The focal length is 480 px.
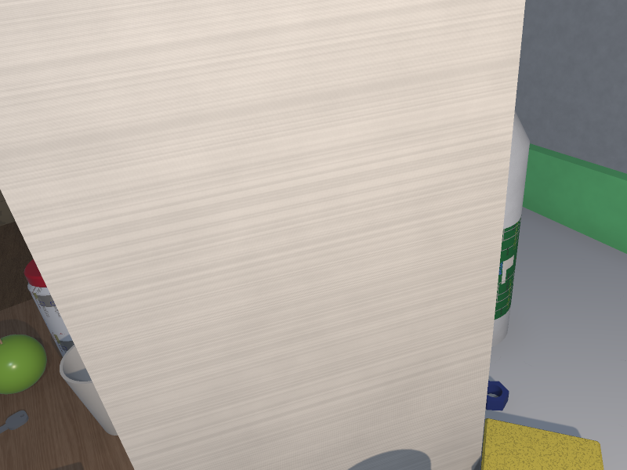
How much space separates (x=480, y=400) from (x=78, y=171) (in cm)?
32.3

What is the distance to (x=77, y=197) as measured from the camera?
21.9 cm

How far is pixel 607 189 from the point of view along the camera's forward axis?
0.666 meters

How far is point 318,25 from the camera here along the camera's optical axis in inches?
8.36

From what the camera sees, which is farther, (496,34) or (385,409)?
(385,409)

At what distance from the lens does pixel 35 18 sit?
184 mm

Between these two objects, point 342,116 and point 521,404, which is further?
point 521,404

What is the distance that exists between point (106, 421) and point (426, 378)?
330mm

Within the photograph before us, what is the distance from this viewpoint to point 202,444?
1.023ft

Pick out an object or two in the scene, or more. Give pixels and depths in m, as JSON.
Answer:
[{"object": "nut", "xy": [498, 392], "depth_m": 0.481}, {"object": "key", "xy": [15, 421], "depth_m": 0.522}]

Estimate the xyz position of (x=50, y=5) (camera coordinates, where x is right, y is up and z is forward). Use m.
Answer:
(-0.101, 0.088, 0.183)

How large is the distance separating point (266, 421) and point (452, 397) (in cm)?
14.3

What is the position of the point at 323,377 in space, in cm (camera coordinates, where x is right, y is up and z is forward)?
(0.6, -9.4, 31.3)

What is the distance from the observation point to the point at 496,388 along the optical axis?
0.482 m

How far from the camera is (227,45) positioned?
0.206 m

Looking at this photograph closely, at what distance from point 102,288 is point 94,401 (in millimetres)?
273

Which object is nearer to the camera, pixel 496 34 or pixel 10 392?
pixel 496 34

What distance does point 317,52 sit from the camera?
0.218 metres
